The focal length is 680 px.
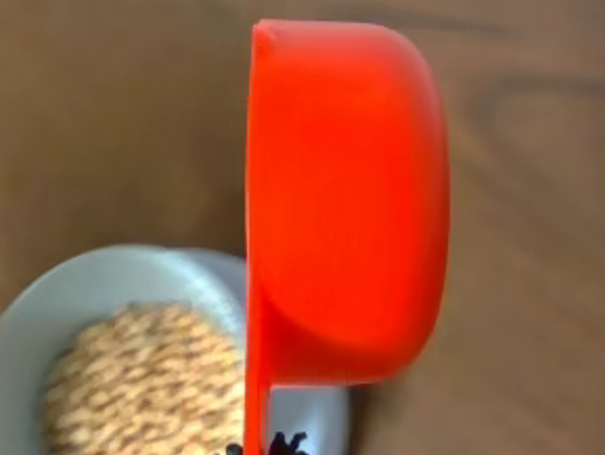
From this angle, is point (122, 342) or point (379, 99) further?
point (122, 342)

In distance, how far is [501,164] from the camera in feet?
1.107

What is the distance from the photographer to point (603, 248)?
31.4 centimetres

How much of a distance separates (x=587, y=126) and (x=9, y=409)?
11.44 inches

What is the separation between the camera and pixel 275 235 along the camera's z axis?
89mm

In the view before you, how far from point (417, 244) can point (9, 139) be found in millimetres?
376

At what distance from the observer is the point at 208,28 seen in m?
0.404

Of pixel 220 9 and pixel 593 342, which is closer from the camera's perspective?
pixel 593 342

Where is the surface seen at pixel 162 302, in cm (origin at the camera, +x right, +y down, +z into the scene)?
(-6.2, 3.3, 29.2)

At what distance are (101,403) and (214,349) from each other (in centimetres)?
5.4

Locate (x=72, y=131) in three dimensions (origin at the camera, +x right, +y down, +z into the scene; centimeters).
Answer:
(-13.8, -5.8, 40.0)

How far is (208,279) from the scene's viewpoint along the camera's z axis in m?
0.255

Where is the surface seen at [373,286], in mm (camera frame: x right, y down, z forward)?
(9, 8, 92)

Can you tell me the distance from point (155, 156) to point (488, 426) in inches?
8.77

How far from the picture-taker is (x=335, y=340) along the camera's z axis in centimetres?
9.1

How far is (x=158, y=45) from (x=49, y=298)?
0.630 ft

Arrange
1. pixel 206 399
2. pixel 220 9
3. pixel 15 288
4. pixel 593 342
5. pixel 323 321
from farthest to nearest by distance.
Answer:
pixel 220 9 → pixel 15 288 → pixel 593 342 → pixel 206 399 → pixel 323 321

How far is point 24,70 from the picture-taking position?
0.425m

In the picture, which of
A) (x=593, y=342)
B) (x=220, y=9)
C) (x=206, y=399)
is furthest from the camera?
(x=220, y=9)

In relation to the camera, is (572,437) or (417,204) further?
(572,437)

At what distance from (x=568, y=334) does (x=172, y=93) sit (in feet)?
0.801

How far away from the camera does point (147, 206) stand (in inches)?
14.58

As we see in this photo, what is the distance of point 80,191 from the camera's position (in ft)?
1.258
